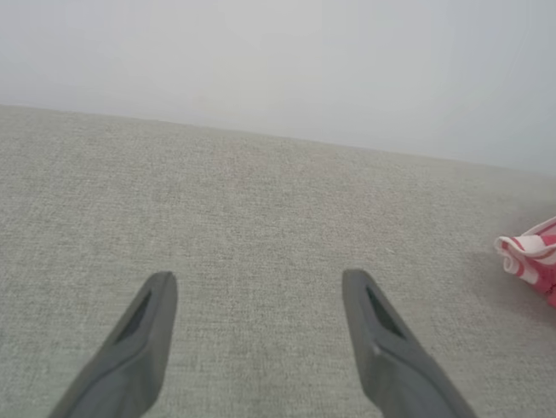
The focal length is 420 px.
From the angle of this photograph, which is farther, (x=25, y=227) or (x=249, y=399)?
(x=25, y=227)

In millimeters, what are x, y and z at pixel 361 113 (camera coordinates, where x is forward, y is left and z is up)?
(560, -110, 128)

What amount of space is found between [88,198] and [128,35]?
0.309 m

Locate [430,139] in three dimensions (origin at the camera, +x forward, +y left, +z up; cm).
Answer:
(59.4, -21.4, 9.8)

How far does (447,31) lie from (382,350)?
0.526 meters

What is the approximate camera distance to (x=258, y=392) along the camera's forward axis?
0.529 feet

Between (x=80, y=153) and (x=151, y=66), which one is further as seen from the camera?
(x=151, y=66)

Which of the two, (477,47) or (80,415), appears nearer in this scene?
(80,415)

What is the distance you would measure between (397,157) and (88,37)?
0.373 m

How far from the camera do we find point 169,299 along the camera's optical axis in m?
0.093

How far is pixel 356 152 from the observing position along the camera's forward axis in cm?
35.9

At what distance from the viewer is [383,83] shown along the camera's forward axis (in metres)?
0.539

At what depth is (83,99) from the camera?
513mm

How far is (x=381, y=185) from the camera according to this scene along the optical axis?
12.28 inches

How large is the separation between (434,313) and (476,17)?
17.19 inches

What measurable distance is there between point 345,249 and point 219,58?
1.151 feet

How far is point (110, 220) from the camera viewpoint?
0.752 feet

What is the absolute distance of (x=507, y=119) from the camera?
1.933 ft

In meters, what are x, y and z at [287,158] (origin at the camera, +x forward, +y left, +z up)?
(0.326, -0.007, 0.040)

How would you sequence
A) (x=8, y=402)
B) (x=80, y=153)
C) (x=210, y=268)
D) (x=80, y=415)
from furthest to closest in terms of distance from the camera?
(x=80, y=153)
(x=210, y=268)
(x=8, y=402)
(x=80, y=415)

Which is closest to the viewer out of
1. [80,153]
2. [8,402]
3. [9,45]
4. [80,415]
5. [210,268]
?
[80,415]

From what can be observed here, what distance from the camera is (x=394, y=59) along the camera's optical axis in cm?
52.3

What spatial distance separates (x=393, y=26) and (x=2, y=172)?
442mm
